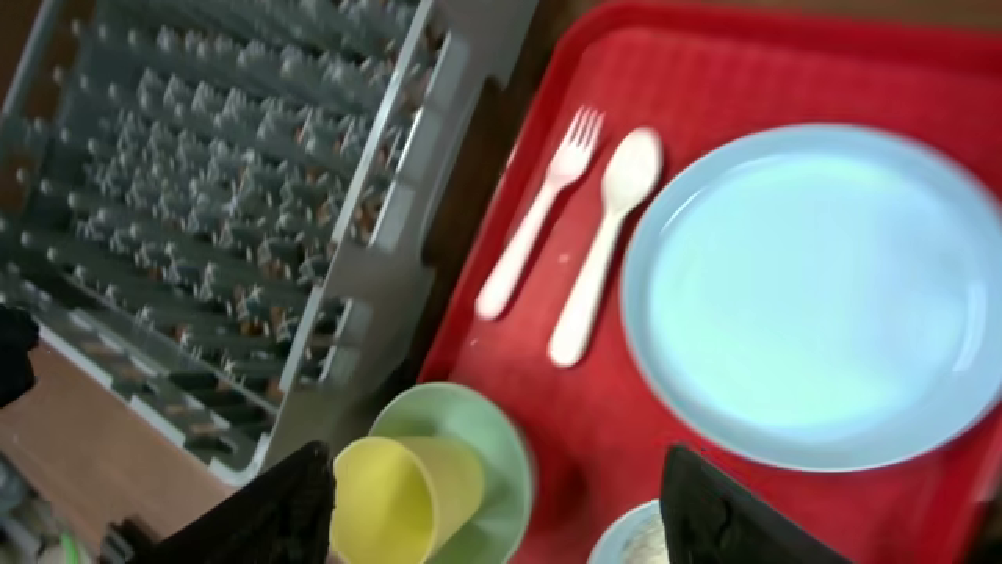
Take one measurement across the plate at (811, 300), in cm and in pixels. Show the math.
Physical size ≈ 18.6 cm
Edges: (810, 126), (810, 470)
Size in pixels = 470 - 126 = 344 px
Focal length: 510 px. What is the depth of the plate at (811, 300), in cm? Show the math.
Distance from the camera = focal length * physical size / size in pixels = 510 * 18.6 / 344 = 27.6 cm
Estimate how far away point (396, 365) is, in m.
0.382
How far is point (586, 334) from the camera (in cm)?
32.7
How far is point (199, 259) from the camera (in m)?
0.473
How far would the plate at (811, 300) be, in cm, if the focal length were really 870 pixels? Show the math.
Distance from the camera = focal length * physical size / size in pixels = 870 * 18.6 / 344 = 47.0 cm
